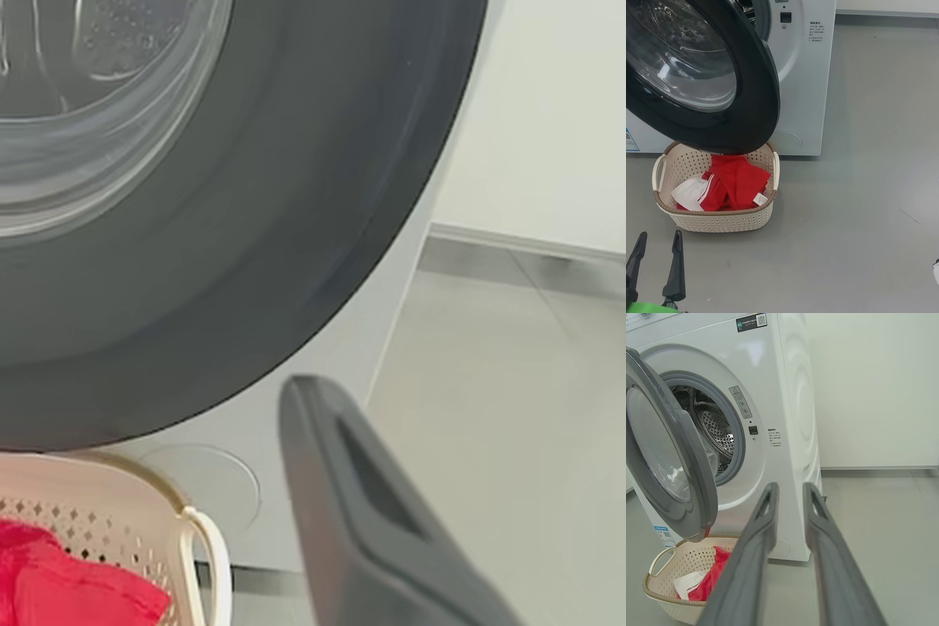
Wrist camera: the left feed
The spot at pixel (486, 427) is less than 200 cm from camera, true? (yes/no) yes
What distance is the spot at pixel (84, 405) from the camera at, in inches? ~16.7 in
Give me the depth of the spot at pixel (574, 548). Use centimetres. ~77.0 cm
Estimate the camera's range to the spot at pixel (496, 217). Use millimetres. ~1152 mm
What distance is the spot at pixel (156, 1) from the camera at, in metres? ~0.497 m
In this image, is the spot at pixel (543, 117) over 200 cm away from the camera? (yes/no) no
